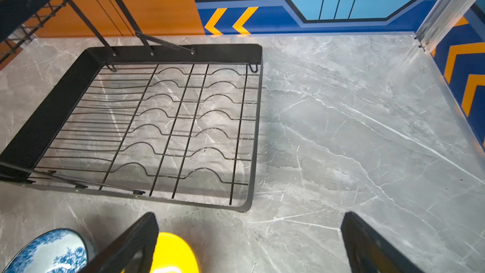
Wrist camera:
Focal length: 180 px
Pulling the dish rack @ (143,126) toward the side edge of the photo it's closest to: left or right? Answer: Left
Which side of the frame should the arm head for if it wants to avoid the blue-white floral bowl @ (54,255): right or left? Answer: Right
